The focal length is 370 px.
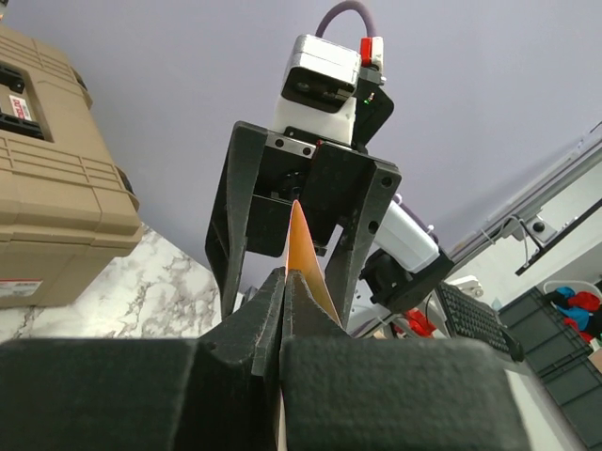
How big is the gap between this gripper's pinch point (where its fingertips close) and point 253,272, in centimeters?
83.1

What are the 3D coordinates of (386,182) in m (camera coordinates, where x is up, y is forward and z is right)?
(0.033, 0.260, 0.058)

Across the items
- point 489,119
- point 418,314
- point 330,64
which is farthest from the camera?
point 418,314

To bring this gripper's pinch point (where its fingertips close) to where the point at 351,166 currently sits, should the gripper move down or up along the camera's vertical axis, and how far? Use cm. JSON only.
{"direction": "up", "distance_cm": 6.3}

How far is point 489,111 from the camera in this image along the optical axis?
0.74 m

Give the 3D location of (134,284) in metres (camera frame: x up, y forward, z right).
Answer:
(-0.105, 0.712, -0.330)

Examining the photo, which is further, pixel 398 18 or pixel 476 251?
pixel 476 251

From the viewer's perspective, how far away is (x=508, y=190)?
2.687 feet

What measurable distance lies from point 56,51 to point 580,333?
9.524 ft

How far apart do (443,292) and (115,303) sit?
0.67m

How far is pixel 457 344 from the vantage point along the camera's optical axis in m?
0.03

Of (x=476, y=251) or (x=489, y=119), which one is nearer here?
(x=489, y=119)

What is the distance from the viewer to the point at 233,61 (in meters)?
0.73

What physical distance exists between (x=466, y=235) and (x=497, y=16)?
454 millimetres

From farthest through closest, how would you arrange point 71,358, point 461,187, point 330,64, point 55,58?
point 461,187, point 55,58, point 330,64, point 71,358

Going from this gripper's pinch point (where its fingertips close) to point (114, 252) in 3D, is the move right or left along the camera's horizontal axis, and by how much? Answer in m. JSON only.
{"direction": "left", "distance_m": 0.257}

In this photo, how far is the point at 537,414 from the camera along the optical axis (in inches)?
86.23

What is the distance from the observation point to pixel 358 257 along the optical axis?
0.25m

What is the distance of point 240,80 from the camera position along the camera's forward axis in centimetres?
74.3

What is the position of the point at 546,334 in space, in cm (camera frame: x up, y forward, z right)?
(-69.2, 240.4, 160.1)

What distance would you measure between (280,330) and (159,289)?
0.72 metres

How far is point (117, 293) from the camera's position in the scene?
0.67 meters

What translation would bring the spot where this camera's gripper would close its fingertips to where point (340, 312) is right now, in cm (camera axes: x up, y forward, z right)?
(-3.4, 8.8, 3.0)

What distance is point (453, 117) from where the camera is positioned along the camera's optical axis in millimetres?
752

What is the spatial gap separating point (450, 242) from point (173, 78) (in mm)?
717

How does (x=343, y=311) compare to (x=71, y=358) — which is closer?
(x=71, y=358)

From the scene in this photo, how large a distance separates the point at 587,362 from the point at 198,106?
8.514 ft
